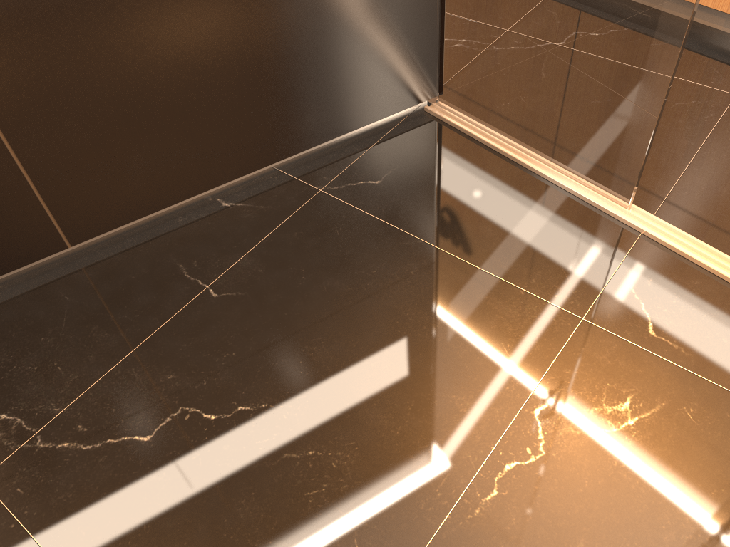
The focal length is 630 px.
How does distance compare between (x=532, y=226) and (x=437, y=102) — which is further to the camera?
(x=437, y=102)

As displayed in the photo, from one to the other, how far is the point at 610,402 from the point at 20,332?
1718mm

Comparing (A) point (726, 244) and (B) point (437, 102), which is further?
(B) point (437, 102)

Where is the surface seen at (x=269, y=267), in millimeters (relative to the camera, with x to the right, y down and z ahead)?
(-306, -19, 2034)

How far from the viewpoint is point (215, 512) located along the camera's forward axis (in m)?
1.52

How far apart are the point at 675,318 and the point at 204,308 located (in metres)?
1.38

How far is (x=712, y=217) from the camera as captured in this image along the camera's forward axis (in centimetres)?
204

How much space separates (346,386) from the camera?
172 centimetres

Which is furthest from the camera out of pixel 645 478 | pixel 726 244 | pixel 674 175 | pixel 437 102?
pixel 437 102

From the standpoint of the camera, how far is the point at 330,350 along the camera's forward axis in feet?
5.92

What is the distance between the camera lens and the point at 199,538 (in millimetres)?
1479

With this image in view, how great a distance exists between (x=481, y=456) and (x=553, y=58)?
4.03ft

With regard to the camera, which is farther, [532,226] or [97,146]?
[532,226]

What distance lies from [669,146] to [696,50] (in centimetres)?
70

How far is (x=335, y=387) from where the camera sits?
172 cm

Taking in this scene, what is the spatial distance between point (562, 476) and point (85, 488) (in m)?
1.17

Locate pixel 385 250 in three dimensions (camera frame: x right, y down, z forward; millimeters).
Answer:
(66, -75, 2049)

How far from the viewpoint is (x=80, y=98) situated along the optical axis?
5.88 ft

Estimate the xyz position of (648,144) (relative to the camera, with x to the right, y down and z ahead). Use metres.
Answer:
(0.84, -0.38, 1.87)

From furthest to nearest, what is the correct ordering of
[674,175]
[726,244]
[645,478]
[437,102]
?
[437,102], [674,175], [726,244], [645,478]

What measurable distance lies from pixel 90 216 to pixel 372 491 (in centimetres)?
127

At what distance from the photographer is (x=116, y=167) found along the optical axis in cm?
198

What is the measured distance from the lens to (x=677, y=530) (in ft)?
4.65
